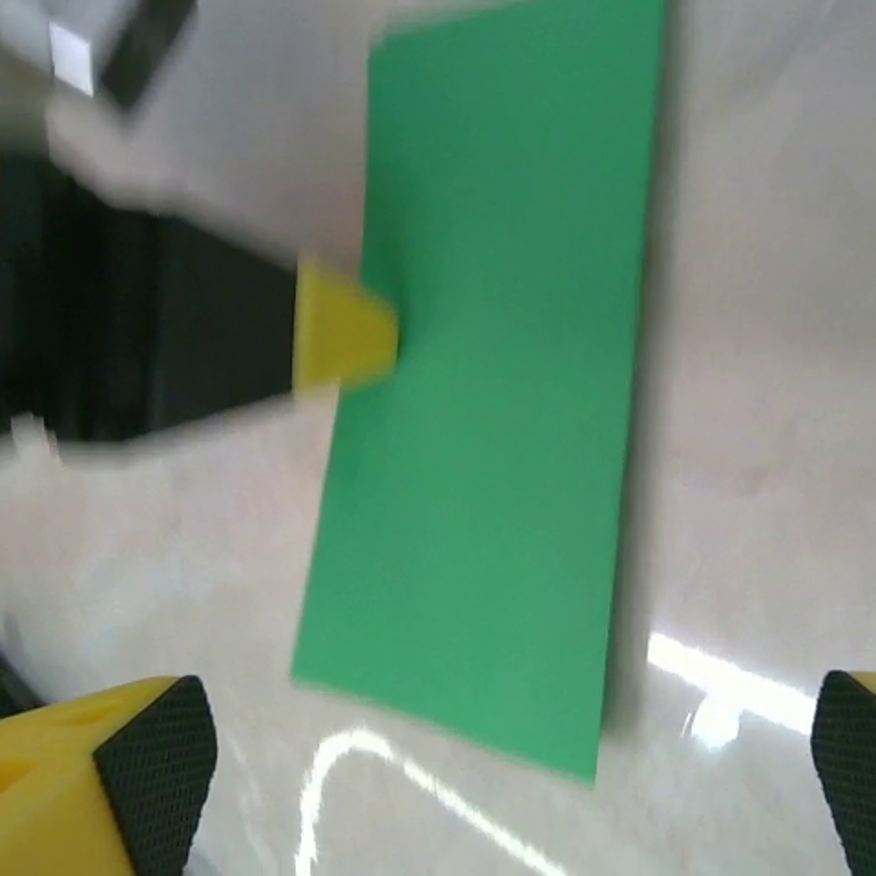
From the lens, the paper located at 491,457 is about 20 cm away.
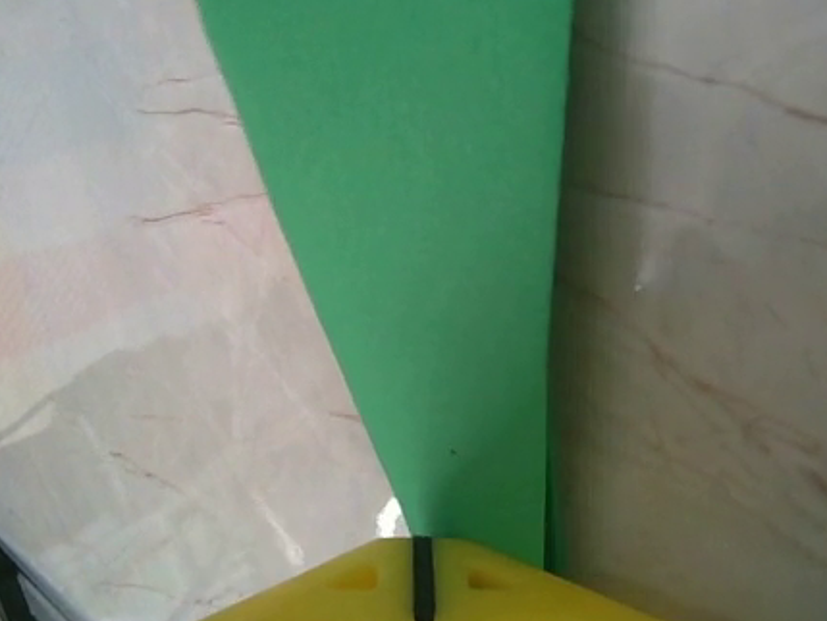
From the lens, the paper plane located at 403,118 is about 7 cm away.
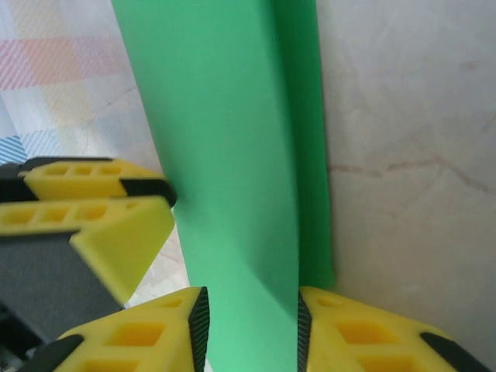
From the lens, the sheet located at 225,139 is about 10 cm away.
